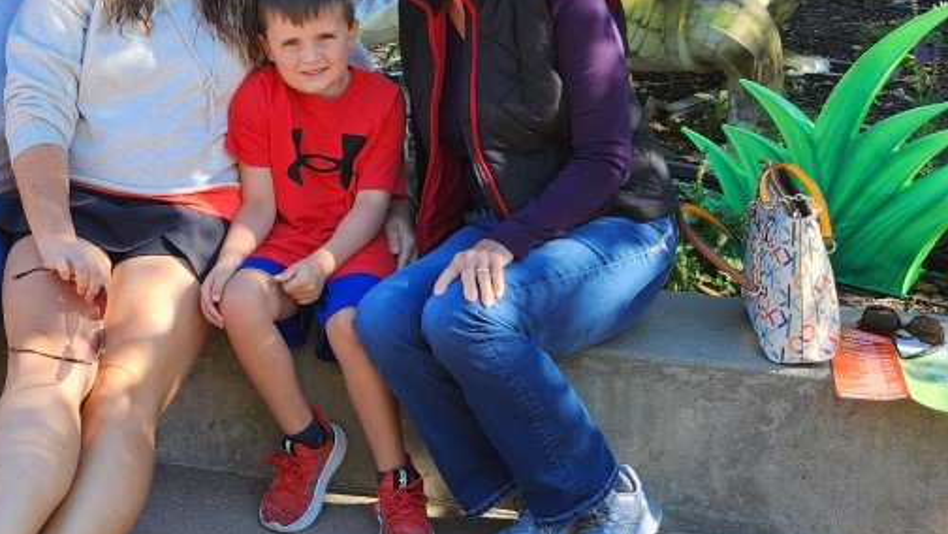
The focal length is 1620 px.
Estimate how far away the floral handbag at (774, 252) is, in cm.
309.0
